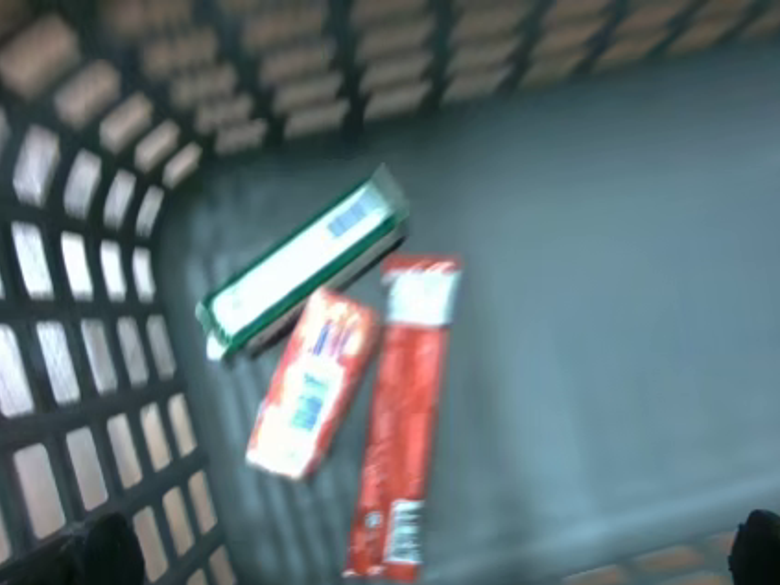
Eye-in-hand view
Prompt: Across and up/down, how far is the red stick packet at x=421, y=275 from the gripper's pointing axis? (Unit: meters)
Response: The gripper should go 0.009 m left and 0.026 m down.

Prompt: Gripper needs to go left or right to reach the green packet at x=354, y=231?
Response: Looks like left.

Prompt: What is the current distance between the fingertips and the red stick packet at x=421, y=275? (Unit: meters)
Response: 0.193 m away.

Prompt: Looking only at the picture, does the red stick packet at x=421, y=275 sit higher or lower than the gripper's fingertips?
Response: The red stick packet at x=421, y=275 is higher in the picture.

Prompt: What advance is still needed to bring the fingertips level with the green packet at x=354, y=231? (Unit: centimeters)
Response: 17.6 cm from the fingertips.

